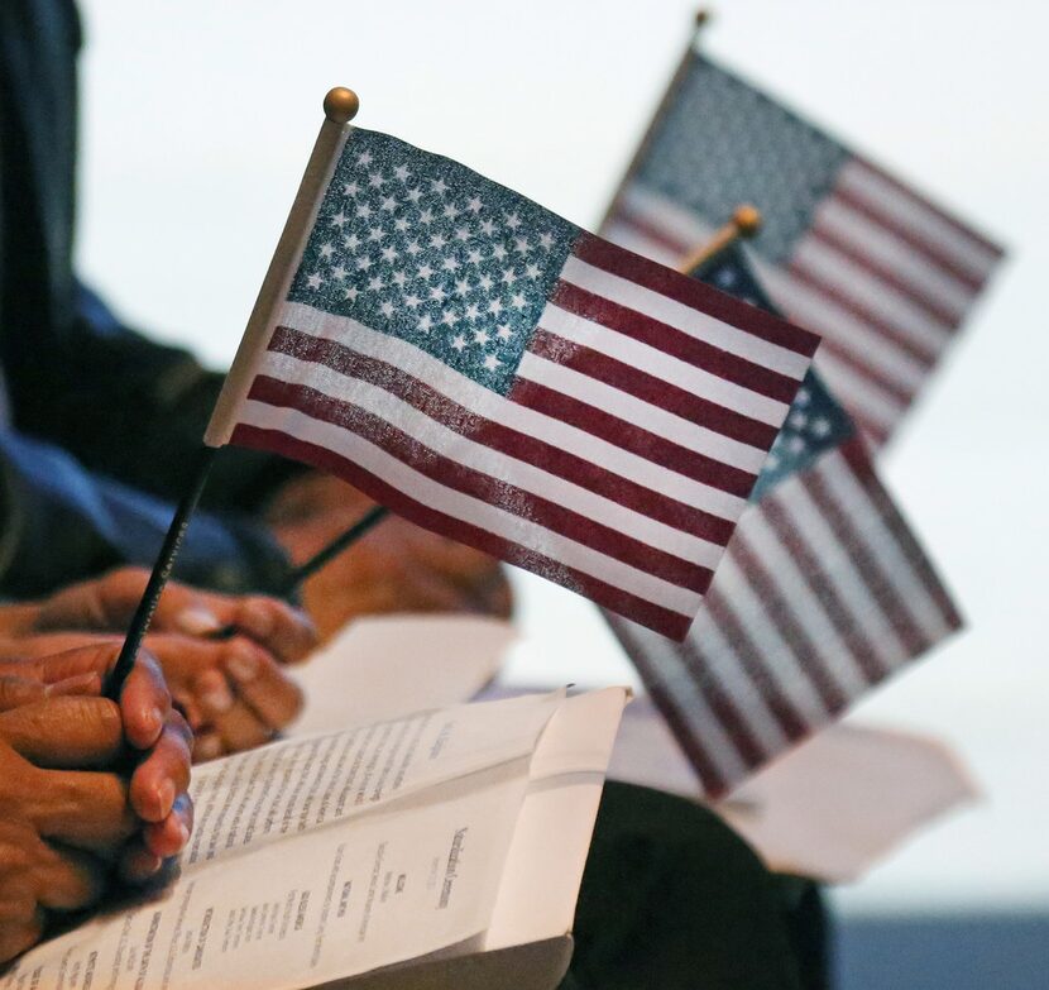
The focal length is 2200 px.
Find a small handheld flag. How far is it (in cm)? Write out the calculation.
Position in the image: (509, 378)
Edges: (272, 267), (747, 489)
Size in pixels = √((747 - 272)² + (489 - 267)²) = 524 px
Actual size ≈ 16.3 cm
Depth = focal length × actual size / size in pixels = 2200 × 16.3 / 524 = 68.4 cm
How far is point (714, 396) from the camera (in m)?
0.700
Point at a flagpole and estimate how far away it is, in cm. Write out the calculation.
Position in the image: (243, 359)
Edges: (111, 693), (349, 91)
Size in pixels = √((349 - 111)² + (693 - 91)²) = 647 px
Actual size ≈ 18.9 cm
Depth = focal length × actual size / size in pixels = 2200 × 18.9 / 647 = 64.3 cm
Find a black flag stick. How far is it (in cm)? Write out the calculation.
Position in the image: (159, 574)
Edges: (109, 696), (210, 448)
Size in pixels = √((210 - 109)² + (696 - 448)²) = 268 px
Actual size ≈ 7.6 cm
Depth = focal length × actual size / size in pixels = 2200 × 7.6 / 268 = 62.4 cm
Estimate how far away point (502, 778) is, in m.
0.645
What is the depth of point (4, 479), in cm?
92.7
